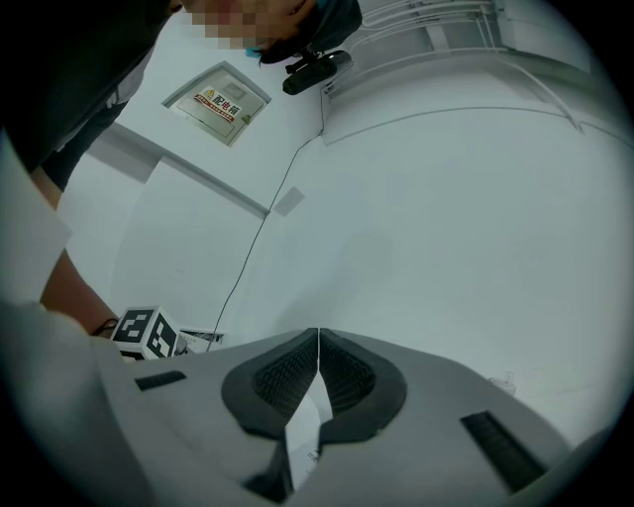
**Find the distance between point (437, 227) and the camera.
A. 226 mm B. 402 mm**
B. 402 mm

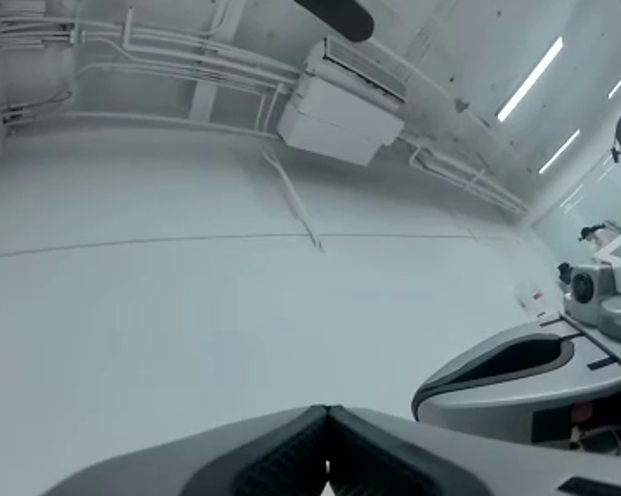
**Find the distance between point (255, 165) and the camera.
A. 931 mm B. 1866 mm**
B. 1866 mm

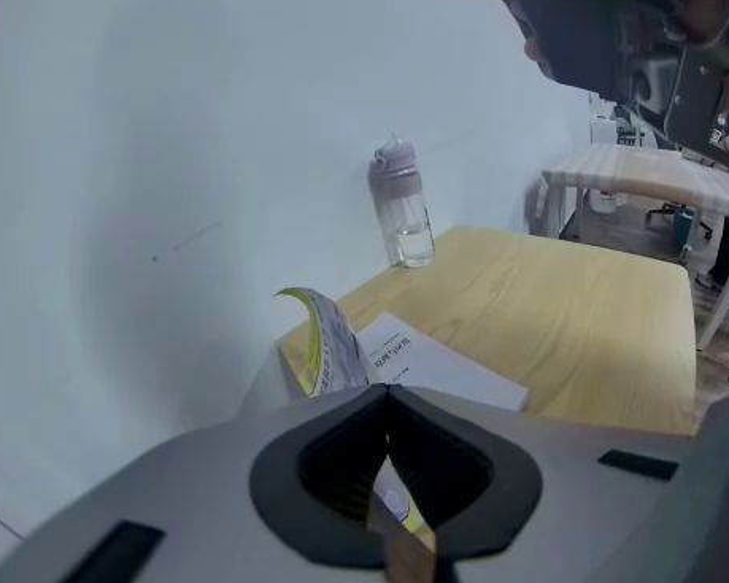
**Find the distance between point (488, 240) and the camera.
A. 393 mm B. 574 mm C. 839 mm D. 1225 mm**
B. 574 mm

